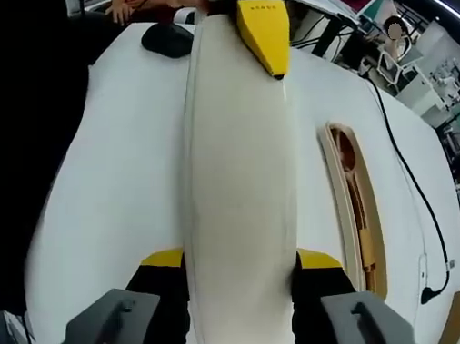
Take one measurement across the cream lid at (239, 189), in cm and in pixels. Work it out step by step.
True size ~ 5.7 cm
Edge pixels: (184, 189), (295, 189)
Size in the image = 295 - 184 = 111 px
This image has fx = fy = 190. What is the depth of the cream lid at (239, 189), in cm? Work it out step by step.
Depth = focal length * true size / size in the image = 190 * 5.7 / 111 = 9.8 cm
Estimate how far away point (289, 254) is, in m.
0.088
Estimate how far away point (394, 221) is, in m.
0.210
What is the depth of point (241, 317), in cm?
8.0
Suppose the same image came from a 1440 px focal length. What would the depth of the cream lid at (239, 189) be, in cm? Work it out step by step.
Depth = focal length * true size / size in the image = 1440 * 5.7 / 111 = 73.9 cm
